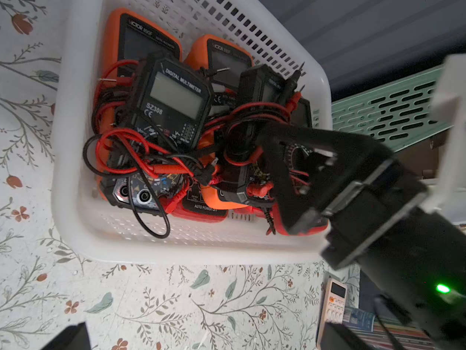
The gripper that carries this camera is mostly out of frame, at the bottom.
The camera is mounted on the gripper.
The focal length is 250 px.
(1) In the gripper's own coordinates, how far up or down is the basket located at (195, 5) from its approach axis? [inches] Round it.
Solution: up: 5 inches
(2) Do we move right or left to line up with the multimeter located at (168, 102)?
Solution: left
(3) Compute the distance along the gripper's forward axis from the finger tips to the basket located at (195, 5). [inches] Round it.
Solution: 10 inches
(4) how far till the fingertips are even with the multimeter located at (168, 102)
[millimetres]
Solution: 147 millimetres
